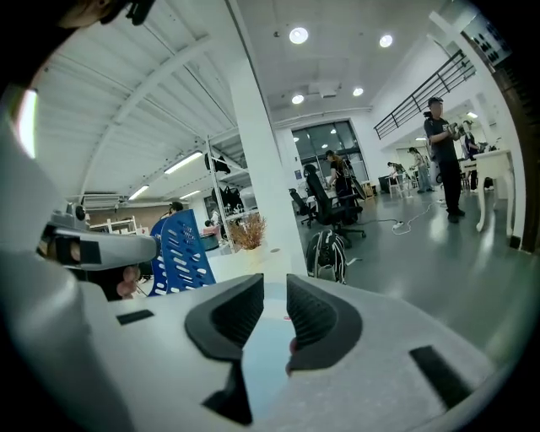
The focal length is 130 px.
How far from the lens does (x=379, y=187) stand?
479.2cm

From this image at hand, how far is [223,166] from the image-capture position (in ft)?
4.988

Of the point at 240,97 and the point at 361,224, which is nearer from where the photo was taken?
the point at 240,97

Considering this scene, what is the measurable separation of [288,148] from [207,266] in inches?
257.47

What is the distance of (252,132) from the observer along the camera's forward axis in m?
0.937

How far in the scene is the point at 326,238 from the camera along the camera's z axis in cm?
92.6

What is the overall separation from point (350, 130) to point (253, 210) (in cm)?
719.3

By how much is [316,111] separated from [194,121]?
5813 millimetres

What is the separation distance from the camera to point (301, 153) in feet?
19.900

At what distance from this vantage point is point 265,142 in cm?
92.3

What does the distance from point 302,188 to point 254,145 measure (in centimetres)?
499.4

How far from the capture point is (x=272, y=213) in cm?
95.3

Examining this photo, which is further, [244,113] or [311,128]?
[311,128]

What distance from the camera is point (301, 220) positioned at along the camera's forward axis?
3.675m

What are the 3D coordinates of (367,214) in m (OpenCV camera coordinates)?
(2.177, 0.052, 2.471)

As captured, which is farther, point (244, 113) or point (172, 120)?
point (172, 120)

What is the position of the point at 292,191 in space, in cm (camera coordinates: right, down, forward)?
(61.0, -60.9, 355.7)

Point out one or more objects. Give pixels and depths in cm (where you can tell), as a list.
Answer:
- holder [177,245]: 26.4 cm
- folder [261,337]
